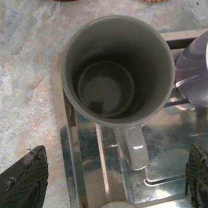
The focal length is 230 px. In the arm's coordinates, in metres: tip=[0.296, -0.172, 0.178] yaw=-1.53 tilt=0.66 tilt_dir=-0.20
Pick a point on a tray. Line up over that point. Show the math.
Tray: at (65, 136)
Where the gripper would land: (89, 131)
Gap right in the picture ≈ -0.027 m
Gap up in the picture ≈ -0.004 m
Picture right, in the arm's axes = (cos(yaw), sin(yaw)) = (cos(-1.53), sin(-1.53)) = (0.041, -0.999)
Picture up, in the arm's axes = (-sin(yaw), cos(yaw)) = (0.999, 0.041)
Move = gap right × picture right + gap up × picture up = -0.027 × (0.041, -0.999) + (-0.004) × (0.999, 0.041) = (-0.005, 0.027) m
Goal = tip + move = (0.296, -0.172) + (-0.005, 0.027) = (0.291, -0.145) m
Length of the move = √((-0.005)² + 0.027²) = 0.027 m
Lined up already (within 0.02 m)? 0.027 ≥ 0.02, so no
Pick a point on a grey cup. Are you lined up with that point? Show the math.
Grey cup: at (118, 68)
Where the gripper would land: (89, 131)
Gap right in the picture ≈ 0.032 m
Gap up in the picture ≈ 0.073 m
Picture right, in the arm's axes = (cos(yaw), sin(yaw)) = (cos(-1.53), sin(-1.53)) = (0.041, -0.999)
Picture up, in the arm's axes = (-sin(yaw), cos(yaw)) = (0.999, 0.041)
Move = gap right × picture right + gap up × picture up = 0.032 × (0.041, -0.999) + 0.073 × (0.999, 0.041) = (0.074, -0.029) m
Goal = tip + move = (0.296, -0.172) + (0.074, -0.029) = (0.370, -0.201) m
Length of the move = √(0.074² + (-0.029)²) = 0.079 m
Lined up (within 0.02 m)? 0.079 ≥ 0.02, so no
